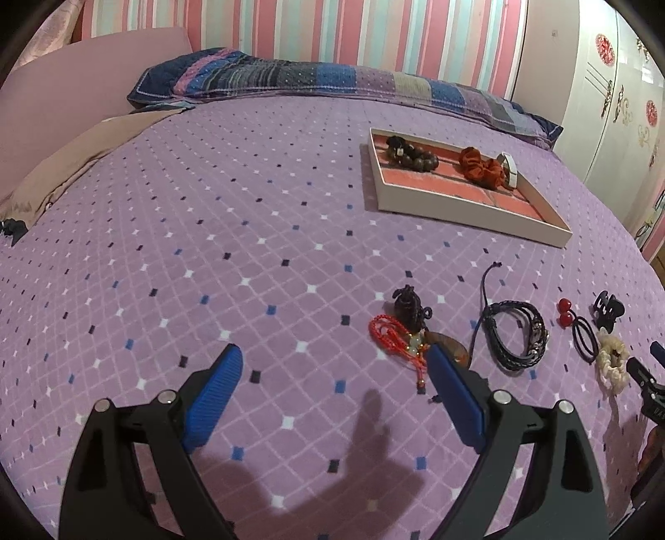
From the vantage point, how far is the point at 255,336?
164mm

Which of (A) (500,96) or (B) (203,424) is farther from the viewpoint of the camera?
(A) (500,96)

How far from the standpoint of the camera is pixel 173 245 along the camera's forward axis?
0.22 meters

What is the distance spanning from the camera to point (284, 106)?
2.284 ft

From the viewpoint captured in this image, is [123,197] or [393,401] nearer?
[393,401]

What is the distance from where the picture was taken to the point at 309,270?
0.698ft

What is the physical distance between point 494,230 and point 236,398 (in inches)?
13.31

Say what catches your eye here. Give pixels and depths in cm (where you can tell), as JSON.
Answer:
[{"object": "braided leather bracelet", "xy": [515, 336]}, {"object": "dark knotted pendant", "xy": [409, 307], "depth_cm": 17.4}, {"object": "cream scrunchie", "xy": [611, 359]}, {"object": "tray", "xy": [469, 209], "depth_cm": 27.0}, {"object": "rust scrunchie", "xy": [482, 166], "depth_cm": 37.6}, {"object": "purple bedspread", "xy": [208, 249], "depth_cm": 21.9}]

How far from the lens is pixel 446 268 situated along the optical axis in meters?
0.23

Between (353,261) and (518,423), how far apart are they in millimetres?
185

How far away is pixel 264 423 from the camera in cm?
12.6

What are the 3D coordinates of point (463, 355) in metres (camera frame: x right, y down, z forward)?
(0.091, 0.058, 0.157)

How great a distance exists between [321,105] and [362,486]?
0.90 m

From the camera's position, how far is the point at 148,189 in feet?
0.98

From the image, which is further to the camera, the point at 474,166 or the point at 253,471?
the point at 474,166

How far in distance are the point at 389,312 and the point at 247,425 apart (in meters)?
0.13

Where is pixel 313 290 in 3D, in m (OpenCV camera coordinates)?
(-0.015, 0.014, 0.198)

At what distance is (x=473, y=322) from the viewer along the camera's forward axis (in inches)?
7.32
